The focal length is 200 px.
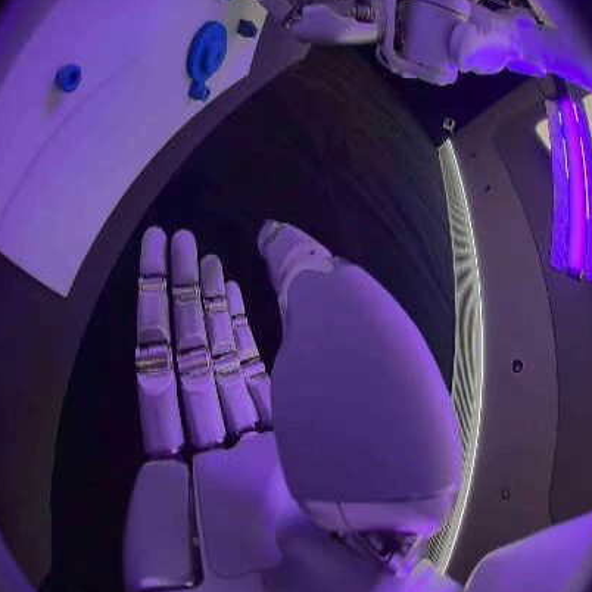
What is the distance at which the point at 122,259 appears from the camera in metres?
0.214

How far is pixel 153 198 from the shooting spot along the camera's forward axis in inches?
9.46

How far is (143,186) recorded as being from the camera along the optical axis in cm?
19.8

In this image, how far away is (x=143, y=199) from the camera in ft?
0.701

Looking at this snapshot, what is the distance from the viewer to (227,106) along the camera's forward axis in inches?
11.98

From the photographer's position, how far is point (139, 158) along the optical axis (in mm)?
161

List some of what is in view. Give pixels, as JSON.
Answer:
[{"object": "dark worktop", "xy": [343, 153]}, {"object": "round blue knob", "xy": [206, 53]}]

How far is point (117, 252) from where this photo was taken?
7.92 inches

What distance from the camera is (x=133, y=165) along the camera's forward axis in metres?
0.157
